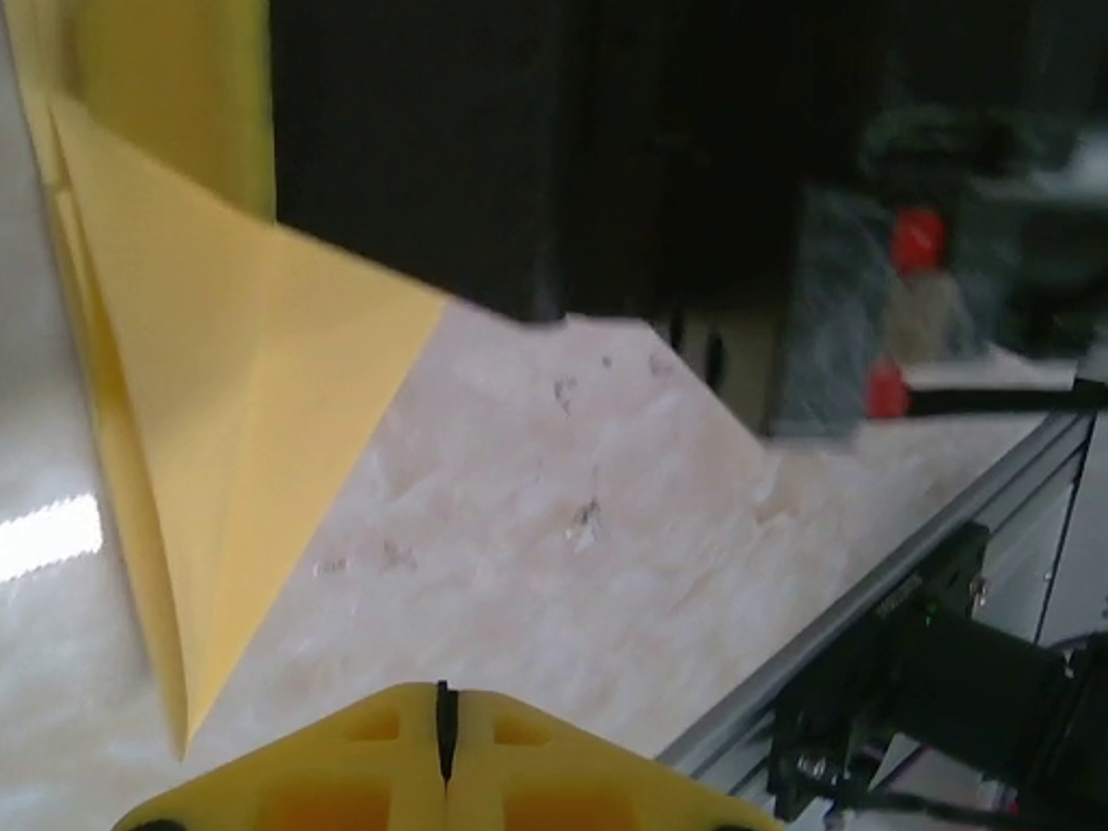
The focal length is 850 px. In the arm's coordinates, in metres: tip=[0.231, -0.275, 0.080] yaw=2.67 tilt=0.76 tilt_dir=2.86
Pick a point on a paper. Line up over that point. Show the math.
Paper: pixel (247, 350)
Going straight down, the gripper lands at: (166, 528)
Offset right in the picture: about 0.016 m
Offset up in the picture: about 0.028 m
Picture right, in the arm's axes = (cos(yaw), sin(yaw)) = (cos(2.67), sin(2.67)) = (-0.891, 0.454)
Picture up, in the arm's axes = (-sin(yaw), cos(yaw)) = (-0.454, -0.891)
Move = offset right * picture right + offset up * picture up = 0.016 * (-0.891, 0.454) + 0.028 * (-0.454, -0.891) = (-0.027, -0.018) m
New position = tip + move = (0.231, -0.275) + (-0.027, -0.018) = (0.204, -0.293) m
Distance to move = sqrt((-0.027)^2 + (-0.018)^2) = 0.032 m
Lined up to begin with (within 0.02 m)? 0.032 >= 0.02, so no
